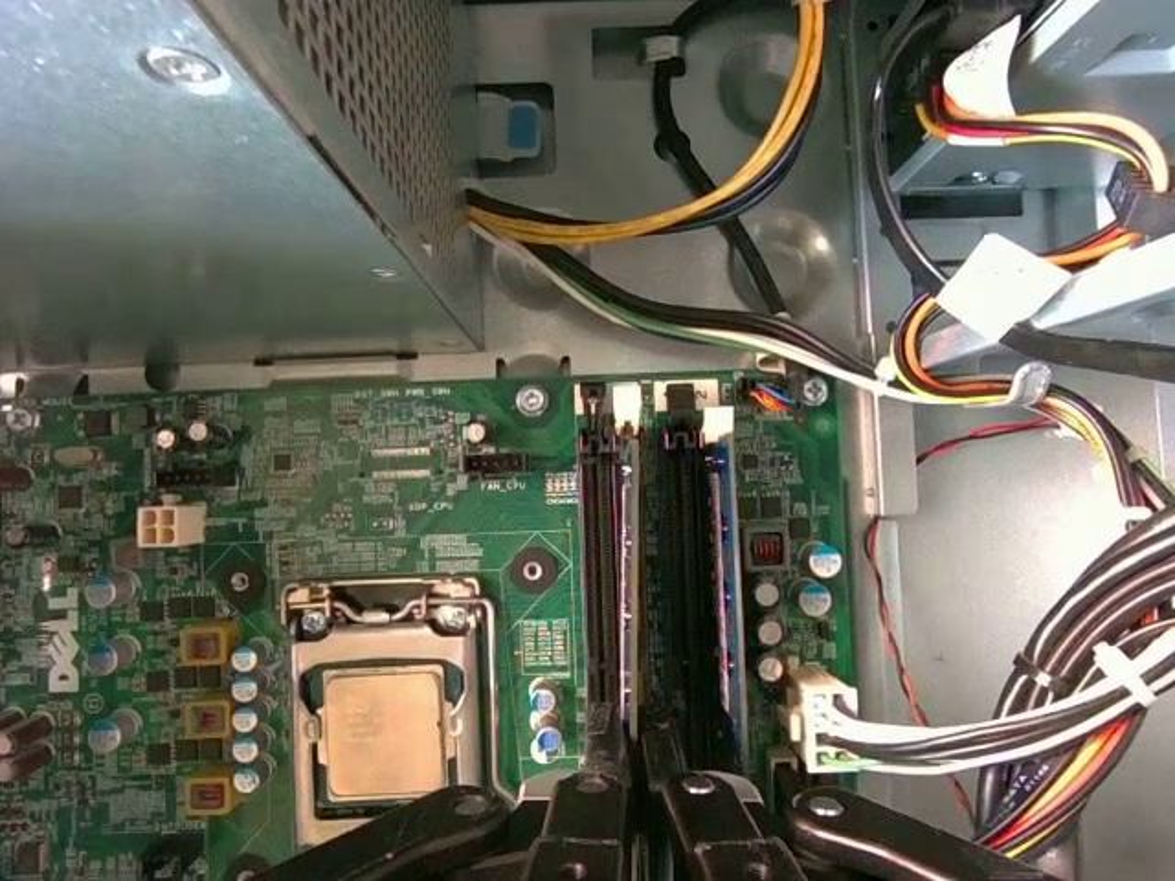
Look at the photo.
Operator: Give the 3D distance separating the green motherboard at column 279, row 591 and the square metal processor at column 380, row 711. Use a full sentence.
Robot: The square metal processor at column 380, row 711 lies at a distance from the green motherboard at column 279, row 591 of about 4.0 cm.
Operator: For my lab report, what is the width of the square metal processor? Use a full sentence.
Robot: The physical width of the square metal processor comes out to 3.0 cm.
